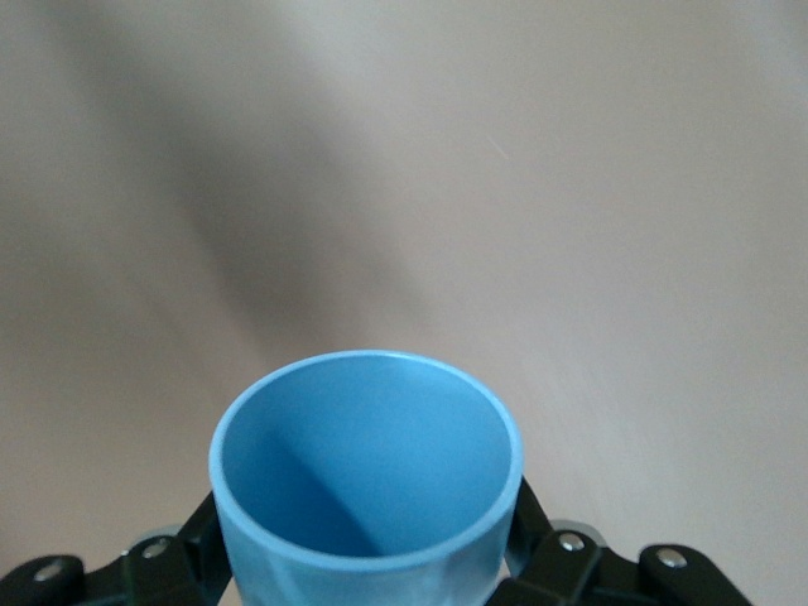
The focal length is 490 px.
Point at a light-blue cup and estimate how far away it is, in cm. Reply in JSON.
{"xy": [366, 467], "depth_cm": 16.4}
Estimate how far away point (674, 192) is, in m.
0.340
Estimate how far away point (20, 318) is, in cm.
37.5
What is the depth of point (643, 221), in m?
0.343
